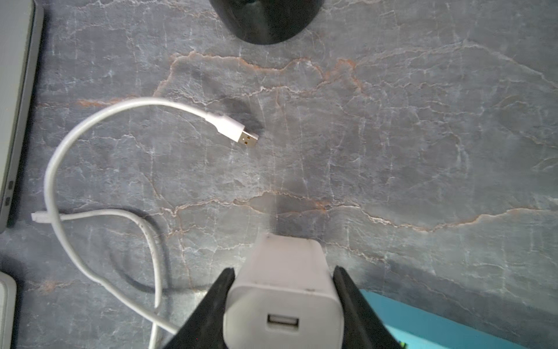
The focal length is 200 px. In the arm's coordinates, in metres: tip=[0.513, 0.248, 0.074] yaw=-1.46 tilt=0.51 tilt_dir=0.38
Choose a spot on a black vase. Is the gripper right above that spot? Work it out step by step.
Black vase: at (264, 22)
Spot straight below the gripper: (280, 282)
Gap right in the picture: about -0.015 m
Gap up in the picture: about 0.145 m
Picture right, in the arm's axes = (cos(yaw), sin(yaw)) = (cos(-1.46), sin(-1.46)) = (0.111, -0.994)
Picture up, in the arm's axes = (-sin(yaw), cos(yaw)) = (0.994, 0.111)
Move = gap right * picture right + gap up * picture up = -0.015 * (0.111, -0.994) + 0.145 * (0.994, 0.111) = (0.142, 0.031) m
New position = tip + move = (0.513, 0.248) + (0.142, 0.031) = (0.655, 0.279) m
Distance to move = sqrt(0.142^2 + 0.031^2) = 0.145 m
Lined up (within 0.02 m)? 0.145 >= 0.02, so no
